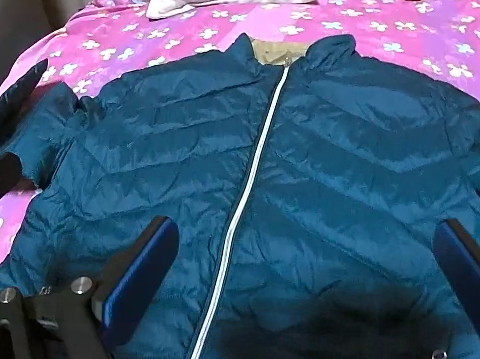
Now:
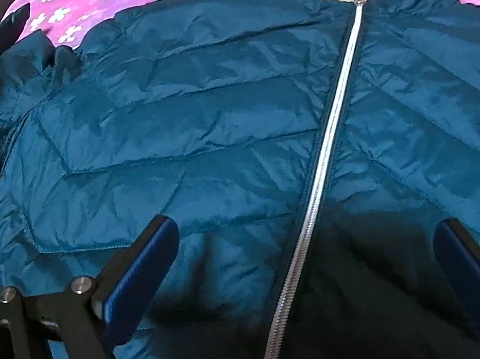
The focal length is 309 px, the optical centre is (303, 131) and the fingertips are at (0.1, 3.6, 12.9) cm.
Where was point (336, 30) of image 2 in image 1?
[268, 86]
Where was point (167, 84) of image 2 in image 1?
[166, 122]
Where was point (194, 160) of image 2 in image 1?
[185, 164]
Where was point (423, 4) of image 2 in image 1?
[327, 62]
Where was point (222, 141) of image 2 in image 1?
[200, 153]
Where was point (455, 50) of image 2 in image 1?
[342, 92]
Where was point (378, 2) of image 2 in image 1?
[297, 64]
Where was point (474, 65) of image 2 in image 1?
[355, 100]
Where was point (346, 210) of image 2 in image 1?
[267, 185]
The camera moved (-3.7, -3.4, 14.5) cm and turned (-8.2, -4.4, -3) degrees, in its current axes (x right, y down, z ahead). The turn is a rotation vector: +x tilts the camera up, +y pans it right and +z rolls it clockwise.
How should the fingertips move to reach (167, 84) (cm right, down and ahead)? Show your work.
Match in image 1: (166, 122)
Lens distortion: too large to triangulate
Depth by eye: about 20.6 cm
Right of the camera: about -9.8 cm
Down from the camera: about -3.4 cm
From the fingertips = (right, down, depth) - fingertips = (-9.8, -3.4, 20.6) - (0.1, 3.6, 12.9) = (-9.9, -7.0, 7.7) cm
Between the fingers? no
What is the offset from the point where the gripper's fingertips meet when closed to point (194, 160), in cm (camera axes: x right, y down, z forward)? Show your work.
Match in image 1: (185, 164)
Lens distortion: small
With the camera's turn undone = (185, 164) rotated by (8.2, 4.4, 3) degrees = (211, 114)
Shift in y = 114 - 160 = -46 px
Pixels from centre = 114 - 131 = -17 px
Depth = (focal length * move down - pixels from centre * move ahead) / shift = (309 * (-3.4) - (-17) * 14.5) / (-46) = (-1050.6 - (-246.5)) / (-46) = -804.1 / (-46) = 17.5 cm
Right of the camera: about -6.5 cm
Down from the camera: about 1.8 cm
From the fingertips = (right, down, depth) - fingertips = (-6.5, 1.8, 17.5) - (0.1, 3.6, 12.9) = (-6.6, -1.8, 4.6) cm
Between the fingers? no
